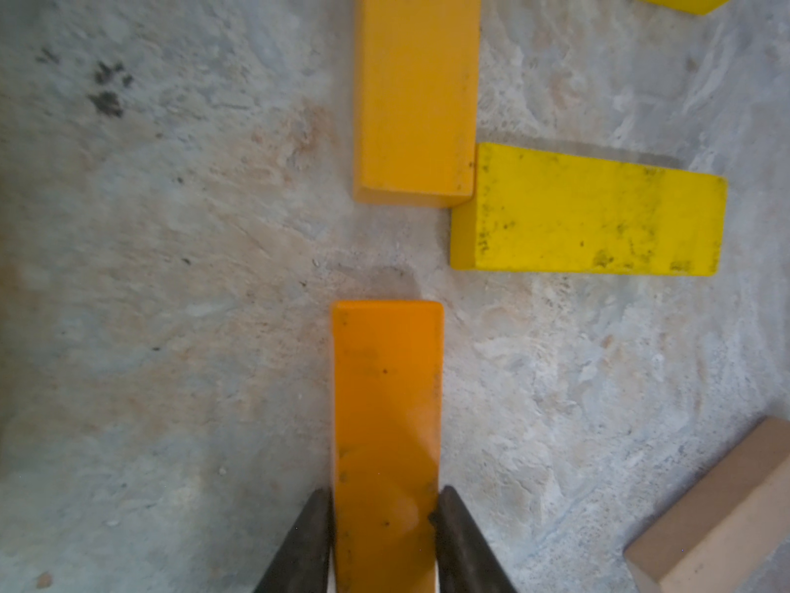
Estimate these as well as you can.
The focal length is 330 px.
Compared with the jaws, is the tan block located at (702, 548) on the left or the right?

Going by the photo, right.

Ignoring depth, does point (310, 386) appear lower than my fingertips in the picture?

No.

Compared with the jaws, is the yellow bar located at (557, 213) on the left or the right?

Going by the photo, right.

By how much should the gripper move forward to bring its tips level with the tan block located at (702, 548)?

Roughly 0.8 centimeters.

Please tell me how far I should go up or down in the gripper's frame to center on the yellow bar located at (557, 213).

Move the gripper 6.9 centimeters up.

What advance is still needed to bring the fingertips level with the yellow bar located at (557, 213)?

Something like 2.9 centimeters.

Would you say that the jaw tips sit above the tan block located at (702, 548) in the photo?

Yes.

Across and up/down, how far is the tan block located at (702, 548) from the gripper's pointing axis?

The gripper should go 11.6 centimeters right and 3.8 centimeters down.

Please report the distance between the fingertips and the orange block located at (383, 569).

Estimated at 1.6 centimeters.

